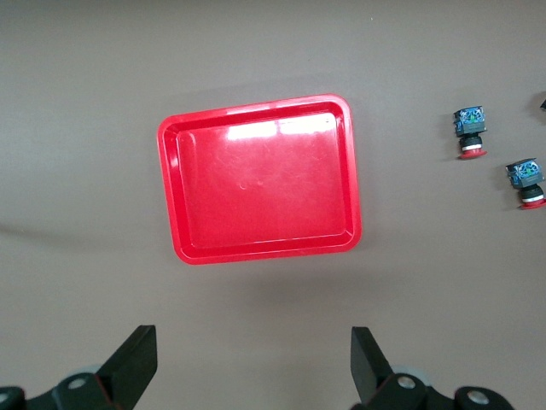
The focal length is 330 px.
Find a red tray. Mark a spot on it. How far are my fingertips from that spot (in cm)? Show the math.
Where the fingertips would meet: pixel (254, 333), depth ≈ 16.4 cm
Red tray: pixel (260, 180), depth ≈ 59.1 cm
Ahead = object depth − fingertip depth = 59.1 − 16.4 = 42.7 cm
Right of the fingertips ≈ -1.7 cm
Down from the fingertips ≈ -11.2 cm
Distance = √(ahead² + right² + down²) = √(42.7² + (-1.7)² + (-11.2)²) = 44.2 cm
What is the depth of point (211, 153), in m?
0.59
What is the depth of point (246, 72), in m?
0.57
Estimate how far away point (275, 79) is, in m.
0.57
